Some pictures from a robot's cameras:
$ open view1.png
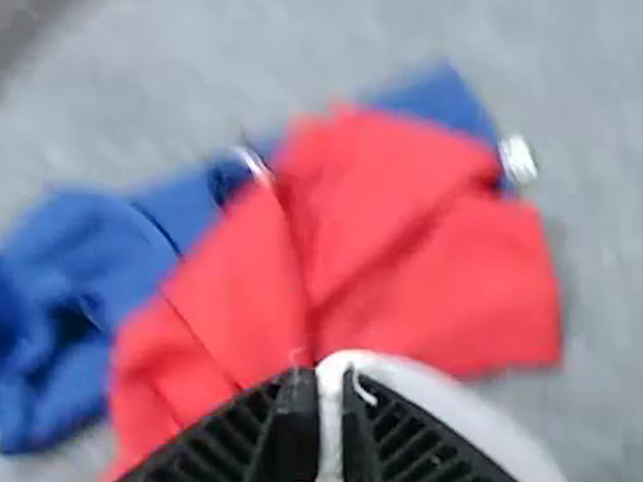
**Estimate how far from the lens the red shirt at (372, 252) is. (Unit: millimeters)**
348 millimeters

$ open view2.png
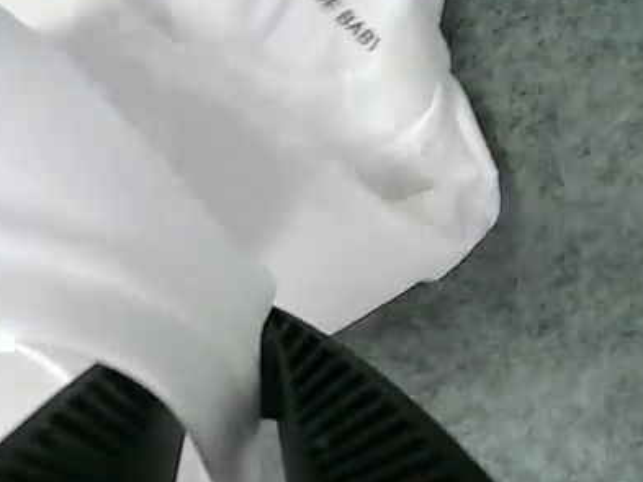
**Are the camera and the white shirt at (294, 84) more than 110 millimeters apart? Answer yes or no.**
Yes

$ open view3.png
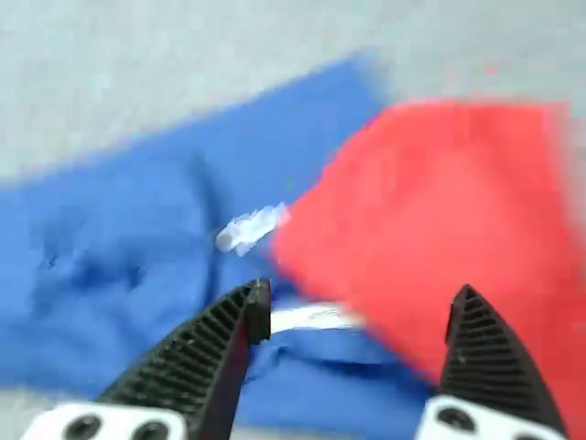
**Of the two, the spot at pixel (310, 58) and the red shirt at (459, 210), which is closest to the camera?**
The red shirt at (459, 210)

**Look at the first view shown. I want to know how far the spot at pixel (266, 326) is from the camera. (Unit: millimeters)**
333 millimeters

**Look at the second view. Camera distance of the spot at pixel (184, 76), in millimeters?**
172 millimeters

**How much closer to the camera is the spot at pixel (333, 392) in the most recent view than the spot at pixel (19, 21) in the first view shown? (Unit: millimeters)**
1284 millimeters

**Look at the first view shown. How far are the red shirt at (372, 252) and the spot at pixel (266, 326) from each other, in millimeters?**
57 millimeters

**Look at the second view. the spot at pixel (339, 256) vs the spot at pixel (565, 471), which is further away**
The spot at pixel (565, 471)

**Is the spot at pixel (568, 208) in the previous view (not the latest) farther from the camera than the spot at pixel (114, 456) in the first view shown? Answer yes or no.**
No

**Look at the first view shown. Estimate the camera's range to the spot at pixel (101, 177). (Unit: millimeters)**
443 millimeters

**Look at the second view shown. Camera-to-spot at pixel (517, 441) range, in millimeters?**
238 millimeters

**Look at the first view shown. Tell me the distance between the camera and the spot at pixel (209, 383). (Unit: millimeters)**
341 millimeters

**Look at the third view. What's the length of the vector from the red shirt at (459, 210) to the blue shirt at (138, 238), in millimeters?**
174 millimeters

